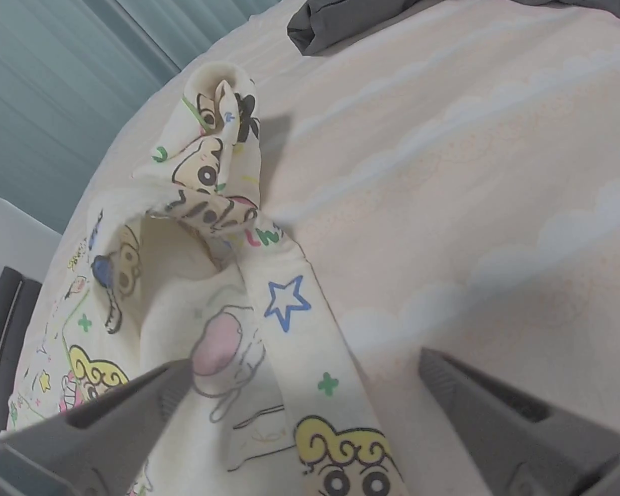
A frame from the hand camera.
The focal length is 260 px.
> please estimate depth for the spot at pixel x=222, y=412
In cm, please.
About 9.2cm.
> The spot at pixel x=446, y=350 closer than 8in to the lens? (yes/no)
Yes.
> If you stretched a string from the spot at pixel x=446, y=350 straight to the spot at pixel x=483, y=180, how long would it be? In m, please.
About 0.072m.
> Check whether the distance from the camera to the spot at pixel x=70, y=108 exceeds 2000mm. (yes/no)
No.
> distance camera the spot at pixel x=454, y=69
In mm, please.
About 133mm.
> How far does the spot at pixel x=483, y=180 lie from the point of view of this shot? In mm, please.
About 98mm.
